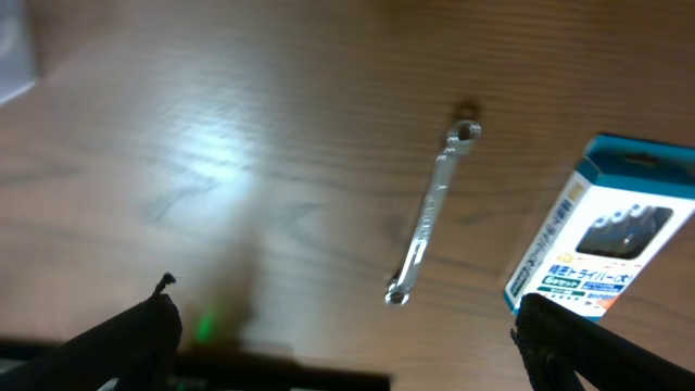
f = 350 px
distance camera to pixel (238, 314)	30.8 centimeters
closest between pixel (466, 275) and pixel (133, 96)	pixel (133, 96)
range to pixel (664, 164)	22.8 centimeters
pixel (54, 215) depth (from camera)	24.9 centimeters
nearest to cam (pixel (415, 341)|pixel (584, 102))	pixel (584, 102)
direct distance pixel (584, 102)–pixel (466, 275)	15.0 centimeters
